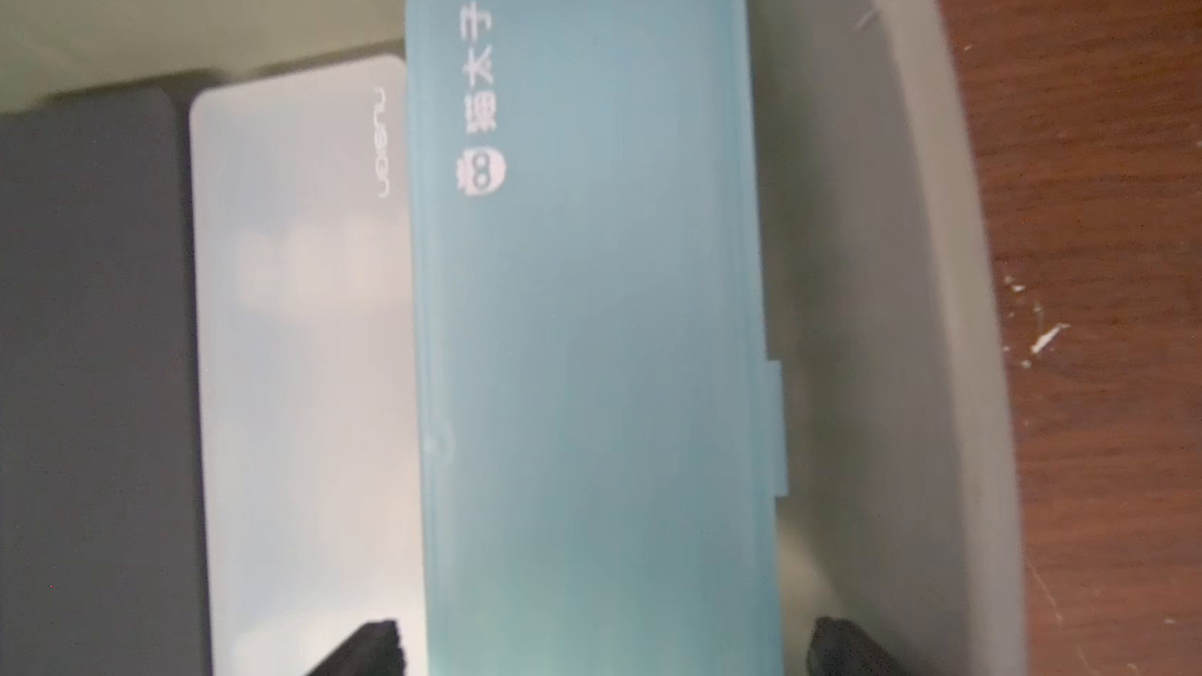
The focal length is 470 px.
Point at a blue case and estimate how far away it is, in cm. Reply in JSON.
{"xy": [586, 359], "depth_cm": 9.8}
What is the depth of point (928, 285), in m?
0.08
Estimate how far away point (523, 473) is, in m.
0.10
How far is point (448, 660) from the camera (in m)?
0.10
